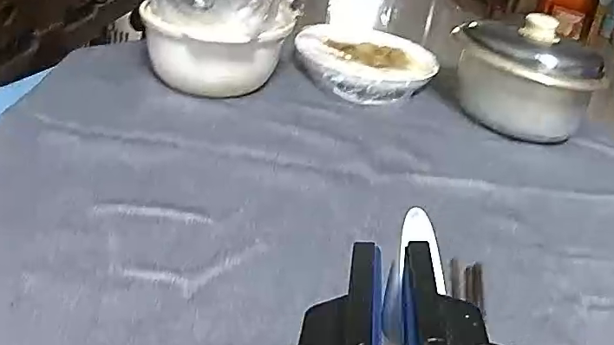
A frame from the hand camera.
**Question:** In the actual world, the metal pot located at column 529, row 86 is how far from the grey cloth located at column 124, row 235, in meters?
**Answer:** about 0.463 meters

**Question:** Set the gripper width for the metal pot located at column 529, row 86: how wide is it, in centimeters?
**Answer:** about 18.9 centimeters

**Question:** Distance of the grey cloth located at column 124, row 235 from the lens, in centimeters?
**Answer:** about 34.9 centimeters

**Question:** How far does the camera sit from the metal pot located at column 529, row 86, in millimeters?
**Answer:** about 611 millimeters

